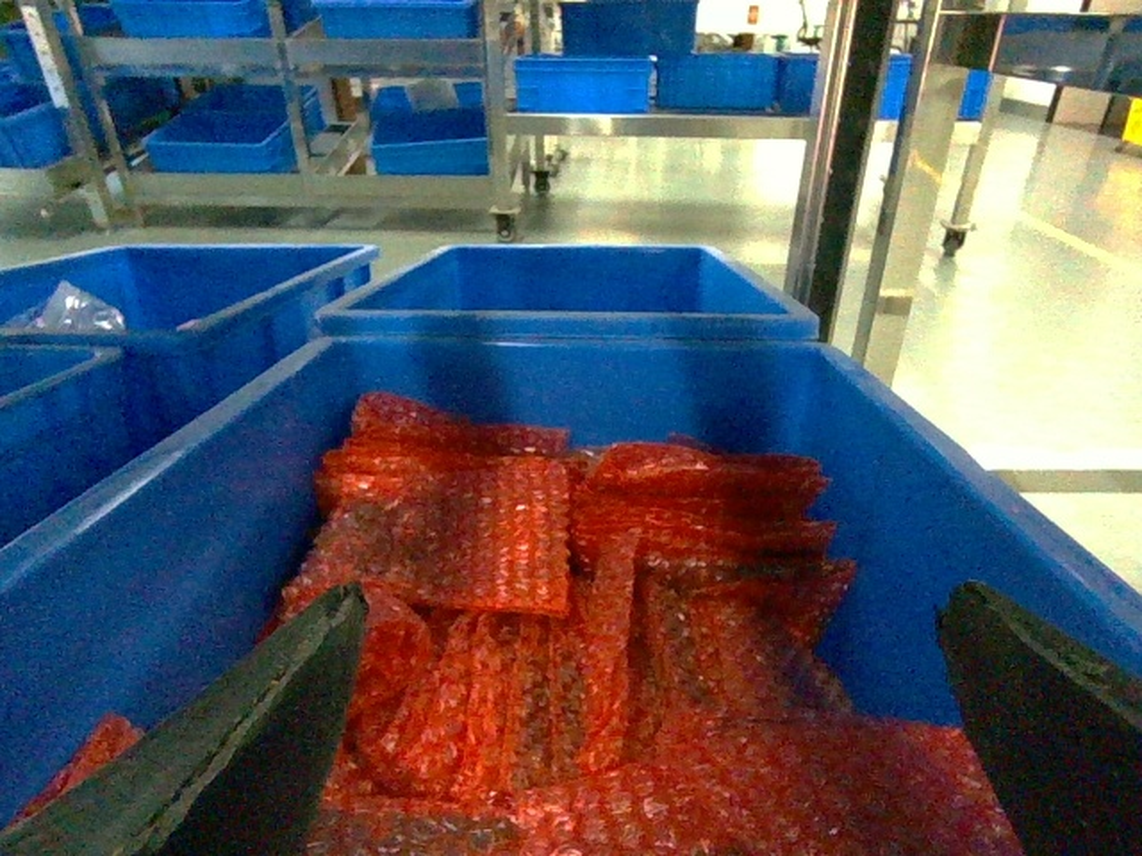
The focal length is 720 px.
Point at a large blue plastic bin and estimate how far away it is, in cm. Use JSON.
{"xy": [477, 293], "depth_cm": 91.2}
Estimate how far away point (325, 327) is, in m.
0.493
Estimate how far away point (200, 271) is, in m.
0.916
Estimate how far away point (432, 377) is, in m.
0.493
